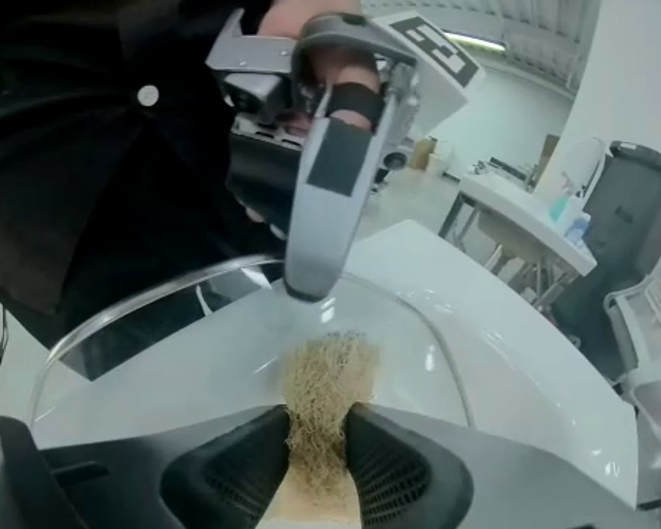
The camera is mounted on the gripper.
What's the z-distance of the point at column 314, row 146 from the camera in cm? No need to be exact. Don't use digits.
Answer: Eight centimetres.
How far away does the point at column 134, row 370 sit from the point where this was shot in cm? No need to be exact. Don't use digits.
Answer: Eight centimetres.
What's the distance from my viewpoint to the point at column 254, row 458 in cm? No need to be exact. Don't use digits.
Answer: Six centimetres.
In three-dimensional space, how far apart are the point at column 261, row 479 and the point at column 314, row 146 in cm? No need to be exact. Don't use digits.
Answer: Fourteen centimetres.
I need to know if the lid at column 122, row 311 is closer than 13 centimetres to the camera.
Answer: Yes.
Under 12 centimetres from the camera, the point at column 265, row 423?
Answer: Yes.
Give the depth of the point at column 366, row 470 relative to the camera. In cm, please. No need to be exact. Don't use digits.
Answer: Seven centimetres.
